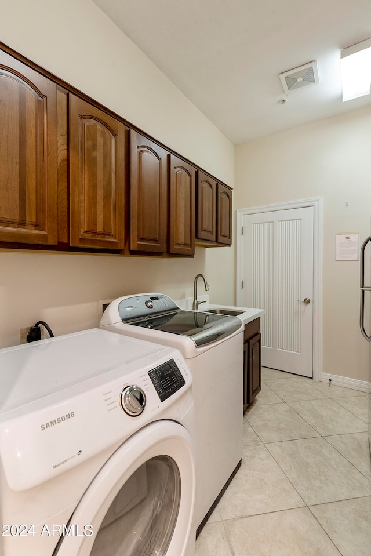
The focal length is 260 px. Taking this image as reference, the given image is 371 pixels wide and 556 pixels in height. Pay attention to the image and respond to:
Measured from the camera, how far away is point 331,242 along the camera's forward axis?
110 inches

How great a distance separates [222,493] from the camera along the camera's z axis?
4.88 feet

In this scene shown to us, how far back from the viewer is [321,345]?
2.87 meters

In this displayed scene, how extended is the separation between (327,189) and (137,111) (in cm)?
214

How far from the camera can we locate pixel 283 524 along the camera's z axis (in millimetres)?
1308

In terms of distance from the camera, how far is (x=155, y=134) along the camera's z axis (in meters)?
2.06

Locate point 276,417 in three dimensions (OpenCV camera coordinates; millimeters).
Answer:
(788, 1208, 2225)

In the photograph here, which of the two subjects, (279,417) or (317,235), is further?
(317,235)

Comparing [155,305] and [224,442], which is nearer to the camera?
[224,442]

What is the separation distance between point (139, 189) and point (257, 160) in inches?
91.6

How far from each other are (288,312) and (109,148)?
8.56ft

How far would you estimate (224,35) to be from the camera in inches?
71.3

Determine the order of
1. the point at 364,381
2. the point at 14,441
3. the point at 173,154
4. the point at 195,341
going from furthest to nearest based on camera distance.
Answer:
1. the point at 364,381
2. the point at 173,154
3. the point at 195,341
4. the point at 14,441

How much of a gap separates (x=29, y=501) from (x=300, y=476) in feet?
5.58

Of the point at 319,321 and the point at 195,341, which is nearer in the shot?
the point at 195,341

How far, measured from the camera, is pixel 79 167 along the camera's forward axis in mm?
1181

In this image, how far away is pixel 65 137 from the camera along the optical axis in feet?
3.69

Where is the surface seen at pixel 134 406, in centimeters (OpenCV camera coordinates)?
(-15, 38, 76)

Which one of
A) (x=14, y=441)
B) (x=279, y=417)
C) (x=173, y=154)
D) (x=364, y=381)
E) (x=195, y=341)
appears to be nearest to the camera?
(x=14, y=441)

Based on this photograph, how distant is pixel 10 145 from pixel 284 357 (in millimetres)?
3186

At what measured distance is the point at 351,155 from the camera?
8.78 ft

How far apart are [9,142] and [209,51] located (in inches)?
70.2

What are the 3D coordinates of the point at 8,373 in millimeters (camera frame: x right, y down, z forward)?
(-573, 310, 829)
